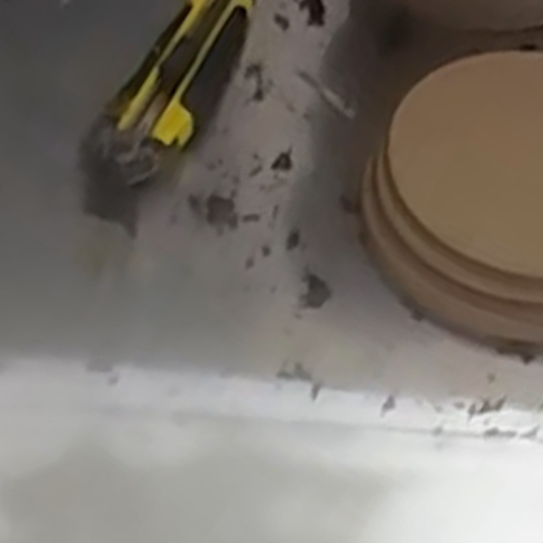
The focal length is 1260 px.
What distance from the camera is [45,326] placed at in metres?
0.503

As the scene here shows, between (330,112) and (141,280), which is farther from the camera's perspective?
(330,112)

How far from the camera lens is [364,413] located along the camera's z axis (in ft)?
1.572

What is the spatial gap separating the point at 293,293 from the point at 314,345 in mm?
32

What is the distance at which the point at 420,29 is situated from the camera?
2.086ft

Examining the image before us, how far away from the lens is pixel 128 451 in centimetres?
47.9

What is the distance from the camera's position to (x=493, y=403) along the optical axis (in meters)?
0.477

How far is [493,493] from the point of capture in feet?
1.544

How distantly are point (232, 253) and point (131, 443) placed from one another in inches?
4.07

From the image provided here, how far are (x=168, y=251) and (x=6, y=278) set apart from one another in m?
0.069

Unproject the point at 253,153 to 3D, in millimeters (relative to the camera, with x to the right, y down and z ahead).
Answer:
(-8, -53, 572)

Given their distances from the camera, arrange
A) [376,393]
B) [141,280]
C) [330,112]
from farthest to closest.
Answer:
[330,112] → [141,280] → [376,393]

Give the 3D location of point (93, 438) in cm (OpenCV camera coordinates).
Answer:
(-6.8, 6.3, 48.0)

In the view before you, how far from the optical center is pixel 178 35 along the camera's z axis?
59.2cm

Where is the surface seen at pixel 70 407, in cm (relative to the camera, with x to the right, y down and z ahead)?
(-7.7, 5.2, 48.1)

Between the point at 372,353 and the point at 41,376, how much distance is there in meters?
0.130

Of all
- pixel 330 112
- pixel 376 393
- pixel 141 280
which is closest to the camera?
pixel 376 393

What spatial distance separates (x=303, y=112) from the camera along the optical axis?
600 millimetres

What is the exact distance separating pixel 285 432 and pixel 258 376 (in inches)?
0.95

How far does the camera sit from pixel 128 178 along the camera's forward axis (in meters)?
0.551

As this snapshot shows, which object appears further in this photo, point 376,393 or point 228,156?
point 228,156

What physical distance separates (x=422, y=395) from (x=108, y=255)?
149 millimetres
